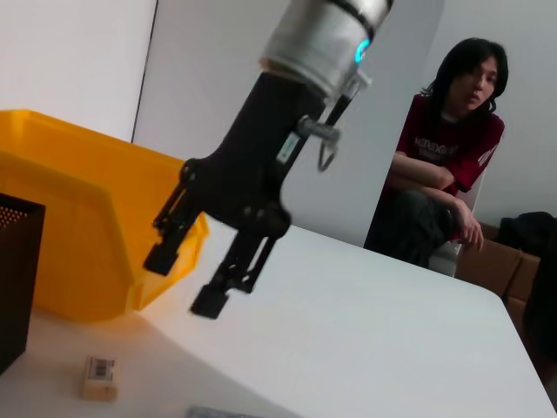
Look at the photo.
depth at the seated person at <445, 166>: 177.2 centimetres.
straight-line distance the seated person at <445, 166> to the point at <520, 19>: 130.2 centimetres.
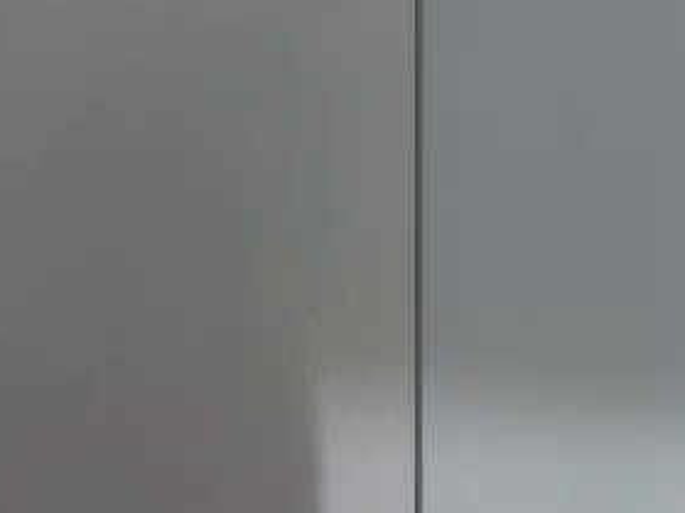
depth at the point at <649, 111>: 70.7 centimetres.
straight-line distance the point at <180, 487> to the point at <57, 401>: 5.7 centimetres.
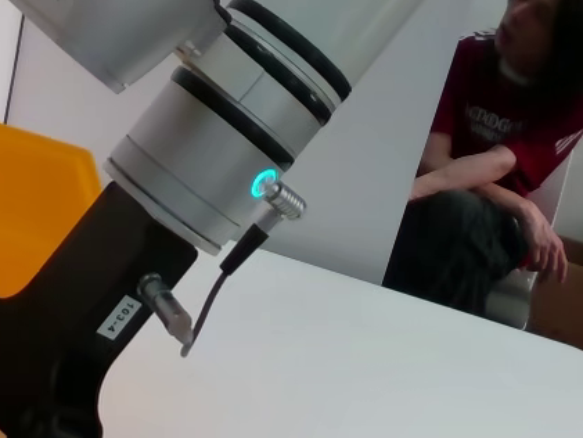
depth at the seated person at <504, 137>: 180.8 centimetres.
straight-line distance the point at <580, 287> to the seated person at <504, 137>: 97.9 centimetres.
